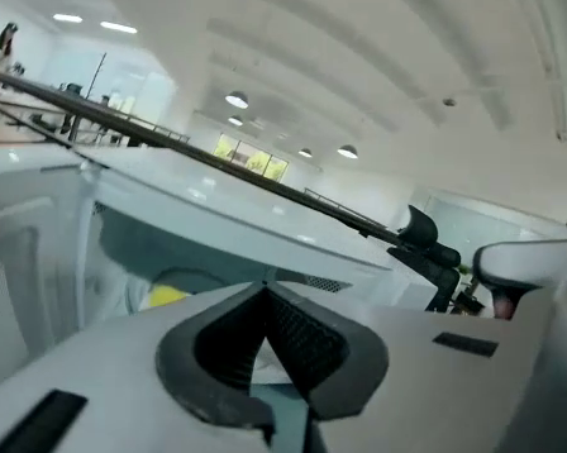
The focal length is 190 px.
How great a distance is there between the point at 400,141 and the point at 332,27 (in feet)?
11.505

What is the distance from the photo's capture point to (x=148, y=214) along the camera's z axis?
0.130 m

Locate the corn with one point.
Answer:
[167, 295]

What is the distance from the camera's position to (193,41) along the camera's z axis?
8.645 ft

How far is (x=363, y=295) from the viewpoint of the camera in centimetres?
23.2

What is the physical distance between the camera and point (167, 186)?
5.21 inches

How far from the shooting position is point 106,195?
11.4 cm

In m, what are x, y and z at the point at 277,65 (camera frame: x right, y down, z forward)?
(-0.055, -3.713, 3.483)

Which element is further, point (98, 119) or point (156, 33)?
point (156, 33)

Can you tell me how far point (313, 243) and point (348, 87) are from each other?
472.3cm

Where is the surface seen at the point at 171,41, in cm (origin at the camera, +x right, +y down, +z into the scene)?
(-204.8, -338.5, 216.0)

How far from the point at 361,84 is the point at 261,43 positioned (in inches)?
91.42

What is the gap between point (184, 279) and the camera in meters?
0.325

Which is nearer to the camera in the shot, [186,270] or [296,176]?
[186,270]

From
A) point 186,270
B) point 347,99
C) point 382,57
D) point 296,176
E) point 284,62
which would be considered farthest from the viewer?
point 296,176

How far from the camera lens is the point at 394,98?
3.230 meters

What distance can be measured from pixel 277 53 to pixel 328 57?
3.755 ft

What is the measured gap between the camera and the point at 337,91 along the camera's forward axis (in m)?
3.762
